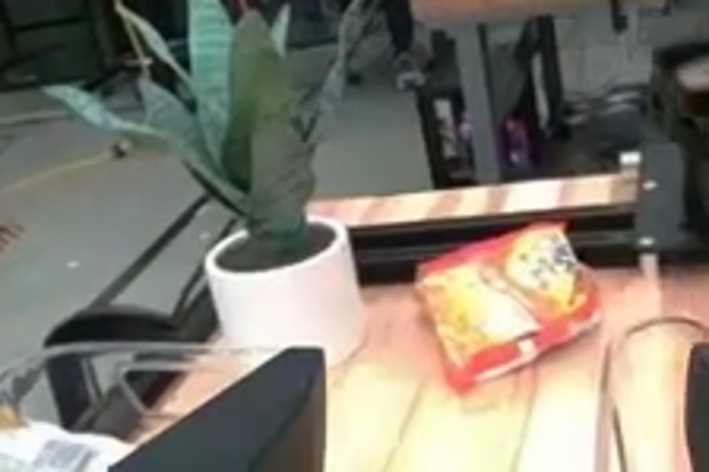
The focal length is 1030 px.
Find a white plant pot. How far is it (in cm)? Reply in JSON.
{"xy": [289, 305], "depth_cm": 66.6}
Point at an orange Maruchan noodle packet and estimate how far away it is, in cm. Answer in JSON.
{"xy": [508, 289], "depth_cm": 67.1}
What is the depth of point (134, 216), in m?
3.742
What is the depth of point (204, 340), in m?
0.739
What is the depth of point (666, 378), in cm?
60.2
